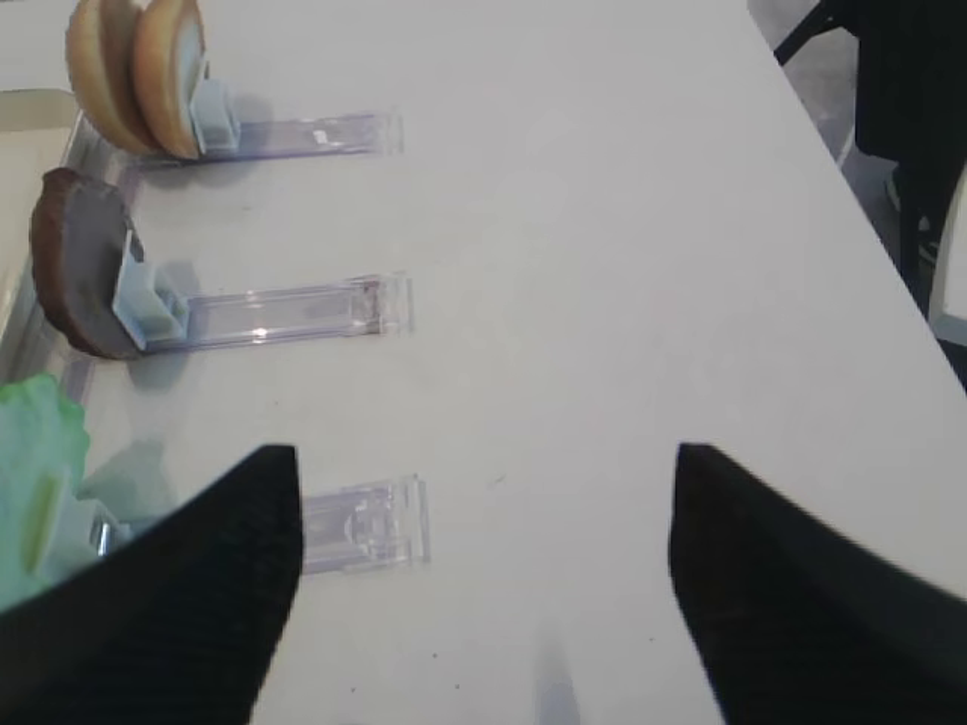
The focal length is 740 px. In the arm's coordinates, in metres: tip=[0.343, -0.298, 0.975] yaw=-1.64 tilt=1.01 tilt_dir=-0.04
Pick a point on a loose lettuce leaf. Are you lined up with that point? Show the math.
Loose lettuce leaf: pixel (38, 452)
Spot straight below the gripper: (499, 714)
Error right in the picture ≈ -0.174 m
Error up in the picture ≈ 0.080 m
Picture right, in the arm's axes = (cos(yaw), sin(yaw)) = (cos(-1.64), sin(-1.64)) = (-0.069, -0.998)
Picture up, in the arm's axes = (-sin(yaw), cos(yaw)) = (0.998, -0.069)
Move = error right × picture right + error up × picture up = -0.174 × (-0.069, -0.998) + 0.080 × (0.998, -0.069) = (0.092, 0.168) m
Target = tip + move = (0.343, -0.298) + (0.092, 0.168) = (0.435, -0.130) m
Distance to move = √(0.092² + 0.168²) = 0.192 m
Lined up (within 0.02 m)? 0.192 ≥ 0.02, so no
